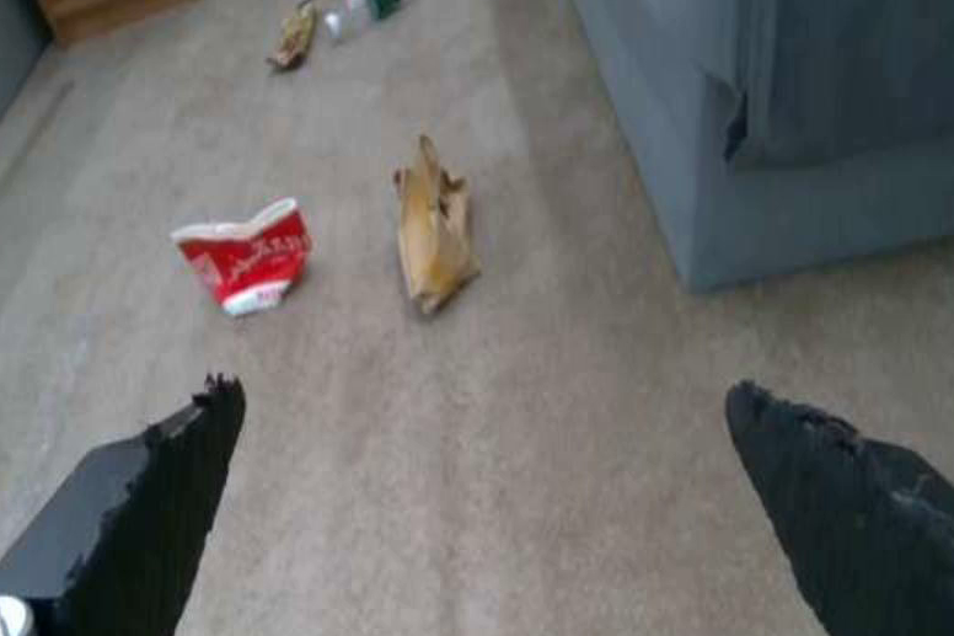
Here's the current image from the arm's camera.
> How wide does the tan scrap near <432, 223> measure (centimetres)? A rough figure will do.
About 9 centimetres across.
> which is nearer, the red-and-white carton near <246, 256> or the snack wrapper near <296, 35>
That would be the red-and-white carton.
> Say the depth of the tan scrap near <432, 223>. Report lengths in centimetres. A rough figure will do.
The camera is 65 centimetres from the tan scrap near <432, 223>.
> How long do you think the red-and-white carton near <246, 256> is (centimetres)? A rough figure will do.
Best guess, 15 centimetres.
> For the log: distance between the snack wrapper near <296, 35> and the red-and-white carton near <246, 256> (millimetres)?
It comes to 623 millimetres.
